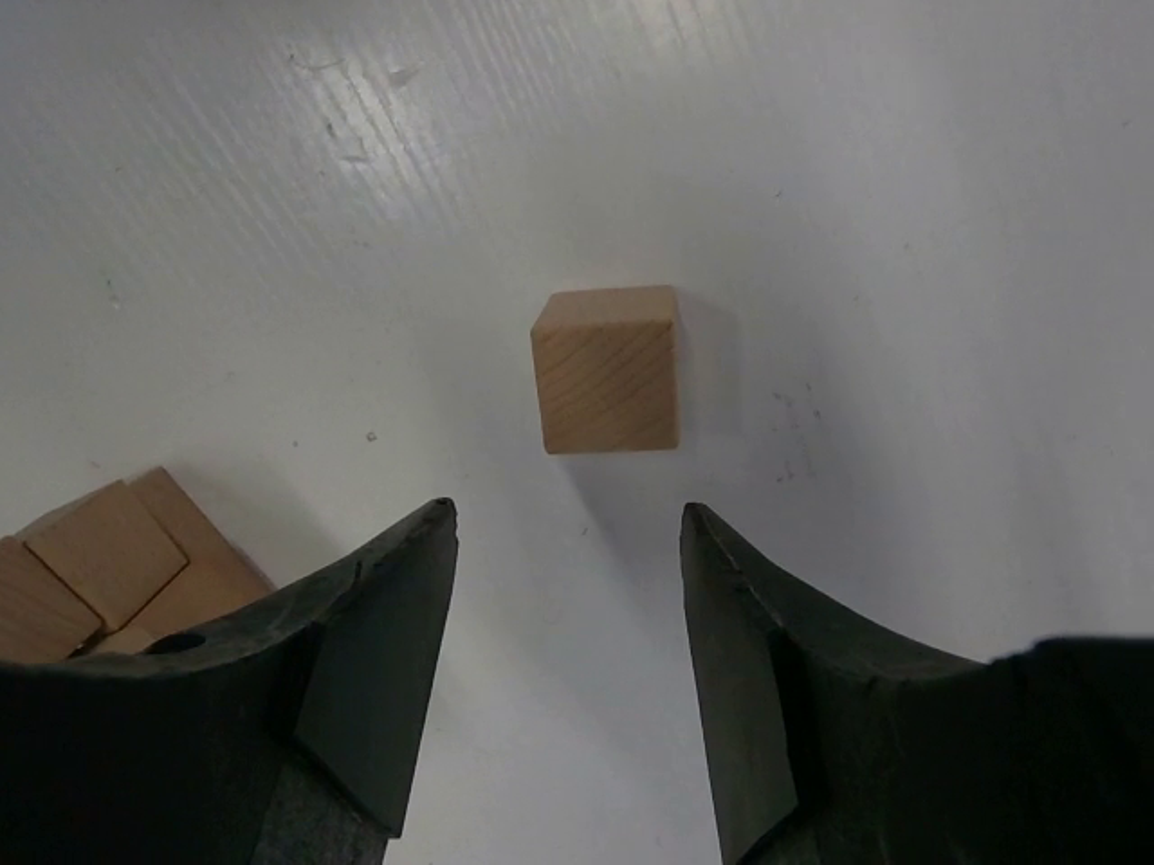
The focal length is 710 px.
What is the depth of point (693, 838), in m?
0.252
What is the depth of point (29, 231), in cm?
17.8
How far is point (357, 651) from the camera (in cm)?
8.9
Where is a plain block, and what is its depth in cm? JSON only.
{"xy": [105, 548], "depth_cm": 17.9}
